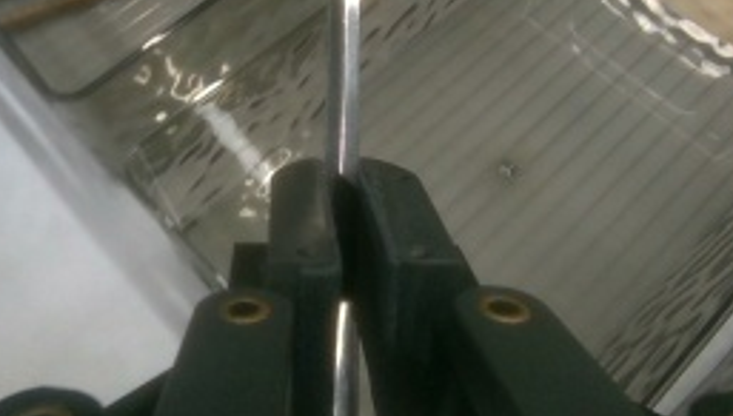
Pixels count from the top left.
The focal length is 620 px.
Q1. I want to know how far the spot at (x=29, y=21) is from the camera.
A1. 0.284 m.

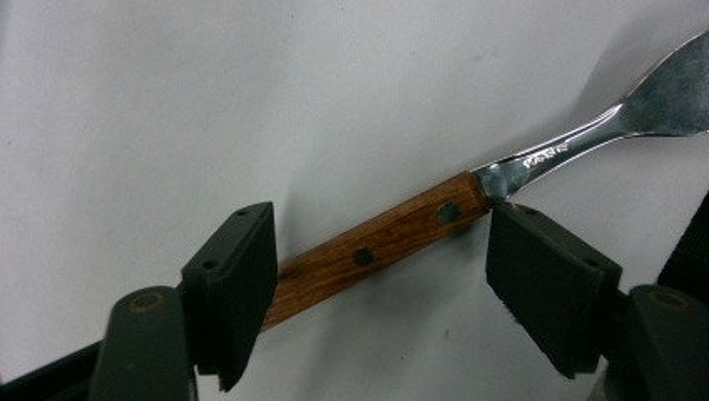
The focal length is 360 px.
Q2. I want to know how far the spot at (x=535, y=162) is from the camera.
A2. 0.102 m.

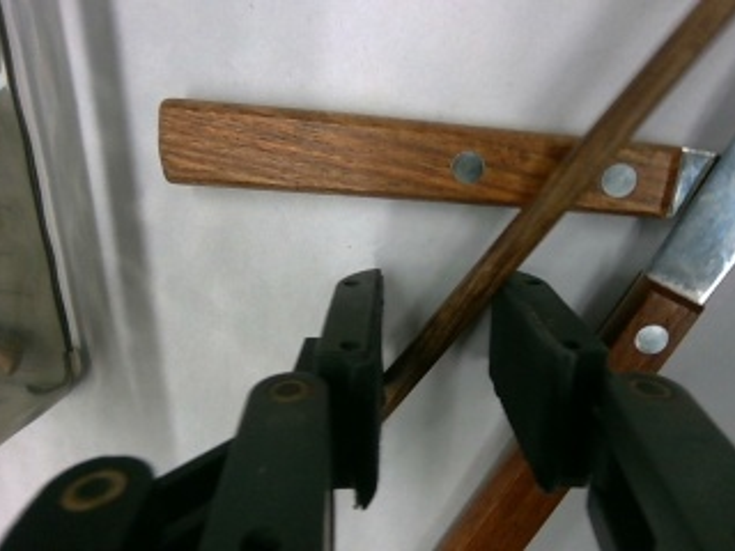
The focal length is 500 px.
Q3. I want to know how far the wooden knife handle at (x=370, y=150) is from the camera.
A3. 0.094 m.

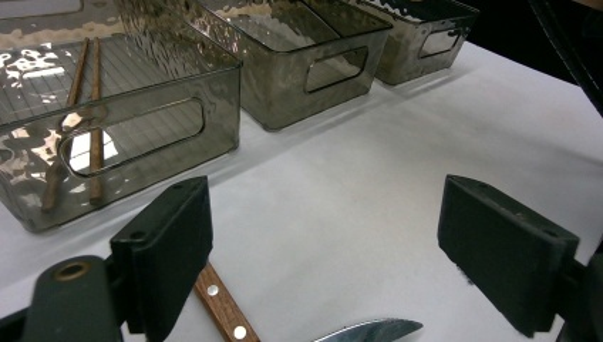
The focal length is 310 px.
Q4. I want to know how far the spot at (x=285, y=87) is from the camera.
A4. 0.255 m.

